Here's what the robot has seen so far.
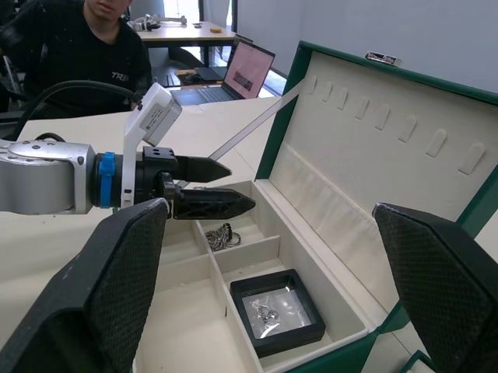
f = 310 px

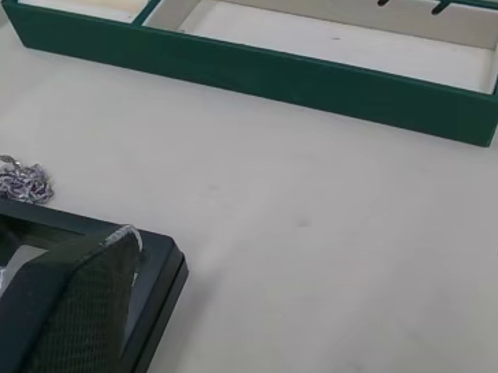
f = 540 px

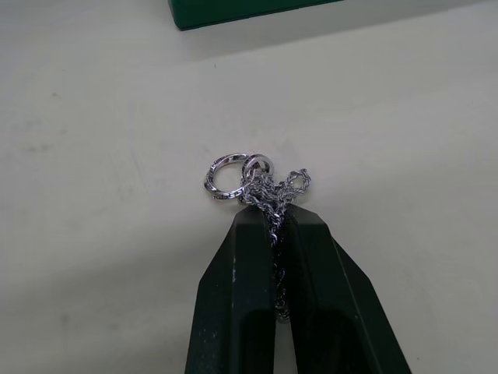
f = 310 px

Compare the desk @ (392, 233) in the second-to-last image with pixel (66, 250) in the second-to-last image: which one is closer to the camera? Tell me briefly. Pixel (66, 250) in the second-to-last image is closest.
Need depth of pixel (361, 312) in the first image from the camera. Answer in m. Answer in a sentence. The camera is 0.234 metres from pixel (361, 312) in the first image.
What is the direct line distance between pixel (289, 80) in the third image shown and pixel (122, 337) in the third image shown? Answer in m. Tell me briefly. ~0.109 metres
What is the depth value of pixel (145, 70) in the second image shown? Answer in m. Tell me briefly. Roughly 0.232 metres from the viewpoint.
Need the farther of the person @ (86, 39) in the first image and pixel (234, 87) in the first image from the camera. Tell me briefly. Pixel (234, 87) in the first image, by depth.
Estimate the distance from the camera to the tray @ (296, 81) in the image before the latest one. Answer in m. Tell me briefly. Depth: 0.204 metres.
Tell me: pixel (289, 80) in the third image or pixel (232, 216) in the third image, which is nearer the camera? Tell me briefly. Going with pixel (232, 216) in the third image.
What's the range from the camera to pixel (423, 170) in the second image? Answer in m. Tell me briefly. Maybe 0.186 metres.
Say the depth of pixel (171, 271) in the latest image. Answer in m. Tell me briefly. Maybe 0.089 metres.
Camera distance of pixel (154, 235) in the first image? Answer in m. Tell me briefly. Pixel (154, 235) in the first image sits about 0.087 metres away.
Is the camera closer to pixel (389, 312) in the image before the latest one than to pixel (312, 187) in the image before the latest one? Yes.
